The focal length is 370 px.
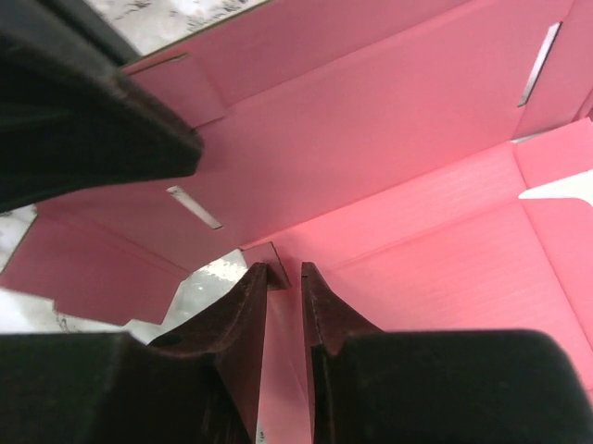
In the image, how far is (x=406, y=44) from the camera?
0.304ft

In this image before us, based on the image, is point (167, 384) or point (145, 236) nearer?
point (167, 384)

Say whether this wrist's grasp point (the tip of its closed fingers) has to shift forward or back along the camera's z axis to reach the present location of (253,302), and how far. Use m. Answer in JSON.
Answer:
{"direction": "back", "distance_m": 0.044}

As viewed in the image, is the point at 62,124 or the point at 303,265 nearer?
the point at 62,124

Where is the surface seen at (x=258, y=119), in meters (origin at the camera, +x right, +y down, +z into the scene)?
(-0.011, -0.028, 0.099)

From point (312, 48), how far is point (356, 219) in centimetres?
8.8

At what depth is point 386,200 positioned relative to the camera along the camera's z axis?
158mm

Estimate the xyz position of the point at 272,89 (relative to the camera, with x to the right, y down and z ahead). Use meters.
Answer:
(-0.007, -0.034, 0.091)

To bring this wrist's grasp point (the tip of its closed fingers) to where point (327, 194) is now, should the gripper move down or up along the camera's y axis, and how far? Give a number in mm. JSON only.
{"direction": "up", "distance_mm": 31}

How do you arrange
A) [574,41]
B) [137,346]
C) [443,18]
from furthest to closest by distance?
[574,41], [443,18], [137,346]

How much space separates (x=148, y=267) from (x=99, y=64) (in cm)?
9.7

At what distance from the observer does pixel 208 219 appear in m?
0.136

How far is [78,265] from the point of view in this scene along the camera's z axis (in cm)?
11.4

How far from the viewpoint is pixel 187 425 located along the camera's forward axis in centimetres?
5.3

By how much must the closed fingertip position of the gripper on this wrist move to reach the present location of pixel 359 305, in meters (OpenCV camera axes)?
(0.032, 0.016, 0.009)

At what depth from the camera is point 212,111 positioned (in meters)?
0.090

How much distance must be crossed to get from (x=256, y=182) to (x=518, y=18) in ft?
0.291

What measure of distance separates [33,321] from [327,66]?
0.598 ft

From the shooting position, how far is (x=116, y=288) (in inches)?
5.21

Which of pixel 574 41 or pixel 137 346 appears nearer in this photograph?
pixel 137 346

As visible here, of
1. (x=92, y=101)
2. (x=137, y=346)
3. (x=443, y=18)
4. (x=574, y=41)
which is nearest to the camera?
(x=137, y=346)

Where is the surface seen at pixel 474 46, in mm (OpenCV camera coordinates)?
(49, -50, 100)

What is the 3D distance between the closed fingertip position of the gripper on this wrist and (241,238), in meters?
0.024

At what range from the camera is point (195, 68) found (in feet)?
0.256

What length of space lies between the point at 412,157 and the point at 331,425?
0.374 ft

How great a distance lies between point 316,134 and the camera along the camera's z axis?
0.371 feet

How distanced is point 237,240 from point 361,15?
0.102 meters
